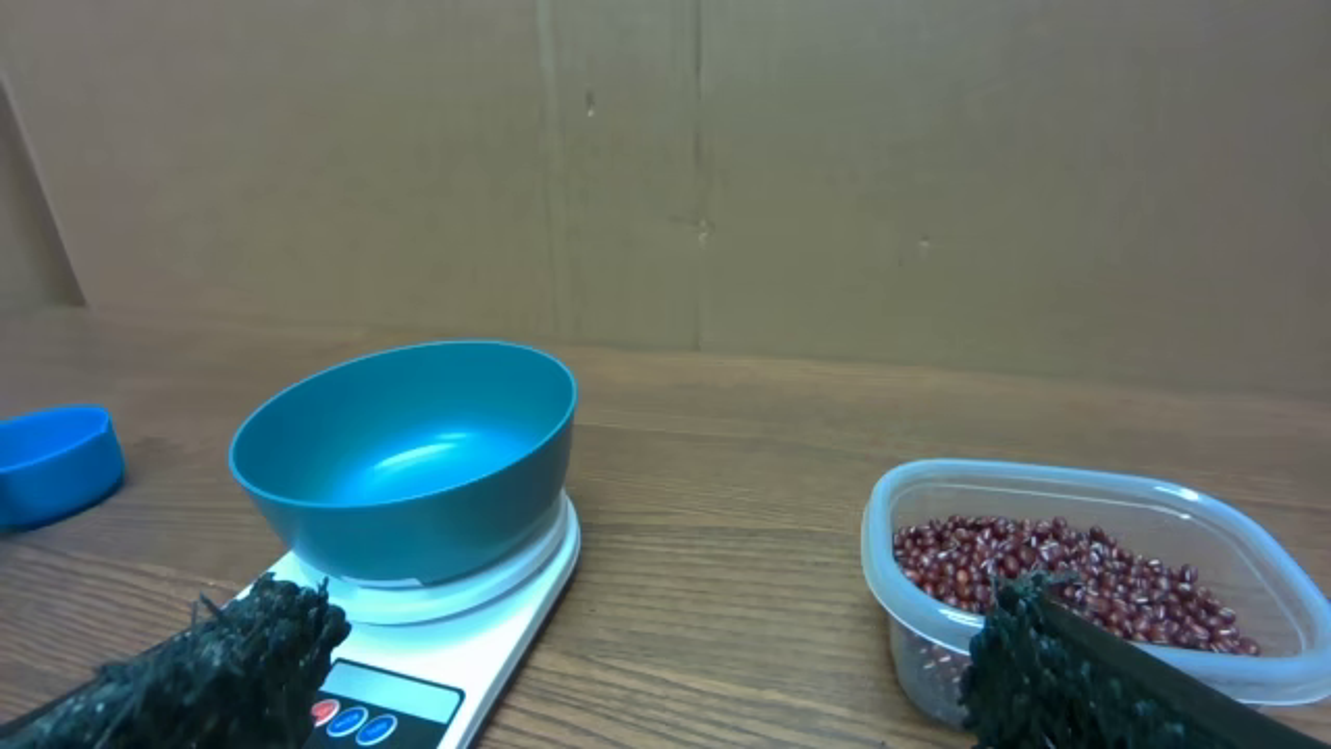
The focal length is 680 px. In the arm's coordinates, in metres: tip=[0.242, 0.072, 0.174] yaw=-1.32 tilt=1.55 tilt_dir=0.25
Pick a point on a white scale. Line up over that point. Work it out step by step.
White scale: pixel (427, 656)
Spot straight below the gripper: below the picture
Offset right in the picture ~ -0.112 m
Offset up in the picture ~ 0.143 m
Picture right, in the arm's axes = (cos(yaw), sin(yaw)) = (cos(-1.32), sin(-1.32)) = (0.248, -0.969)
Picture up, in the arm's axes = (-sin(yaw), cos(yaw)) = (0.969, 0.248)
Move = offset right * picture right + offset up * picture up = -0.112 * (0.248, -0.969) + 0.143 * (0.969, 0.248) = (0.111, 0.144) m
Goal = tip + move = (0.242, 0.072) + (0.111, 0.144) = (0.353, 0.216) m
Length of the move = sqrt(0.111**2 + 0.144**2) = 0.182 m
Lined up already (within 0.02 m)? 0.182 >= 0.02, so no
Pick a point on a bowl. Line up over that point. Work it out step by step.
Bowl: pixel (400, 458)
Spot straight below the gripper: below the picture
Offset right in the picture ~ -0.166 m
Offset up in the picture ~ 0.272 m
Picture right, in the arm's axes = (cos(yaw), sin(yaw)) = (cos(-1.32), sin(-1.32)) = (0.248, -0.969)
Picture up, in the arm's axes = (-sin(yaw), cos(yaw)) = (0.969, 0.248)
Move = offset right * picture right + offset up * picture up = -0.166 * (0.248, -0.969) + 0.272 * (0.969, 0.248) = (0.222, 0.228) m
Goal = tip + move = (0.242, 0.072) + (0.222, 0.228) = (0.464, 0.300) m
Length of the move = sqrt(0.222**2 + 0.228**2) = 0.318 m
Lined up already (within 0.02 m)? 0.318 >= 0.02, so no
